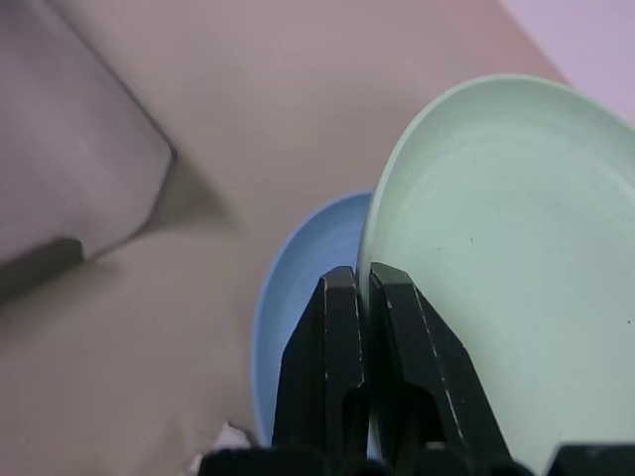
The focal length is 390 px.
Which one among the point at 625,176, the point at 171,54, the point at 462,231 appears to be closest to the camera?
the point at 462,231

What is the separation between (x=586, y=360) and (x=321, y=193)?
147mm

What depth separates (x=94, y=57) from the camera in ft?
0.642

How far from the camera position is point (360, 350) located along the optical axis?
6.7cm

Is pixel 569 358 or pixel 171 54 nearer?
pixel 569 358

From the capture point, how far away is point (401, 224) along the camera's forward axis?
0.413ft

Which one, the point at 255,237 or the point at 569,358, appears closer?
the point at 569,358

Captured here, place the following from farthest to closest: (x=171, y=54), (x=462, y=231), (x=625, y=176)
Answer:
(x=171, y=54) > (x=625, y=176) > (x=462, y=231)

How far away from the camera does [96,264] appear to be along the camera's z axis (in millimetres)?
153

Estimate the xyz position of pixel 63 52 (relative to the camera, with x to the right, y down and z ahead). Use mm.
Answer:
(-122, -92, 189)

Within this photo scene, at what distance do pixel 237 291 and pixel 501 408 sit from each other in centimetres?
11.2

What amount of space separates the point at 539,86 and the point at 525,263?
0.069 m

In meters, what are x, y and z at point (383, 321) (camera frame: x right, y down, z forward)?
(0.014, 0.017, 0.077)

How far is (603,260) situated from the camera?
165 millimetres

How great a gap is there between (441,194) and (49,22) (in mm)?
208

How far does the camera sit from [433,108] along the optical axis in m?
0.126

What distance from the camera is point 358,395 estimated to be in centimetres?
6.3

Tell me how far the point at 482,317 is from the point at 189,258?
0.121 m

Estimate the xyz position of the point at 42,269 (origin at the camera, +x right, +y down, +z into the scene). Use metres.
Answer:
(-0.100, 0.012, 0.142)

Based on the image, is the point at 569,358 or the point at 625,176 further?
the point at 625,176

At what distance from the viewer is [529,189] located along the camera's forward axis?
15.8 centimetres

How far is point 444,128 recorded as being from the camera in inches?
5.40

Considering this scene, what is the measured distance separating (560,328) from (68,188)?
201mm
